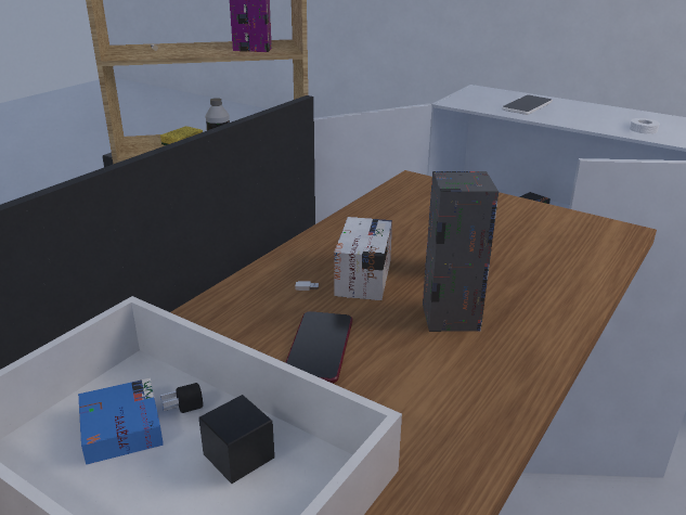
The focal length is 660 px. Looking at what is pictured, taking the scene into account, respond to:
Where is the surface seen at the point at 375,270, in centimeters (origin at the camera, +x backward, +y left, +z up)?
(-92.8, -4.6, -1.8)

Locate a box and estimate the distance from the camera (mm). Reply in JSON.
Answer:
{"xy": [458, 249], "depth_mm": 825}

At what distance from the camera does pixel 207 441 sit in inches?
25.95

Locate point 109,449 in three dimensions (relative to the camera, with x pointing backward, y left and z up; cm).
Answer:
(-66.9, 23.6, -19.5)

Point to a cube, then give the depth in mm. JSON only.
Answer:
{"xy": [236, 438], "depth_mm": 629}

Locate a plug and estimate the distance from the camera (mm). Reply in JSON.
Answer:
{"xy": [184, 398], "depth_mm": 722}

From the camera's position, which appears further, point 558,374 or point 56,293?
point 56,293

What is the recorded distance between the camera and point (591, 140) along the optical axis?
1.787 m

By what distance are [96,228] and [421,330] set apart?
564mm

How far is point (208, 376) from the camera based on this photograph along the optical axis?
77.4 cm

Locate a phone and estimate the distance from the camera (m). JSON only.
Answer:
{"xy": [321, 344], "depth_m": 0.843}

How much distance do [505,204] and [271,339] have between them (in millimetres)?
598

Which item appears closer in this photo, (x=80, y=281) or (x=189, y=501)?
(x=189, y=501)

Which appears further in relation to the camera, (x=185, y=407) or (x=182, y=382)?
(x=182, y=382)

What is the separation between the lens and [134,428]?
675 mm

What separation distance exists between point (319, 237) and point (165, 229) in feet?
0.982

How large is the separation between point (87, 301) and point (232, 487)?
583 millimetres

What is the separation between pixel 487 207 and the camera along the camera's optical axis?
0.798 metres

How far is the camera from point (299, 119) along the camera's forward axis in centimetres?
146.3

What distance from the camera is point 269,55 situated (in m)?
1.661

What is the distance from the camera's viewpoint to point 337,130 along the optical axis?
5.393ft
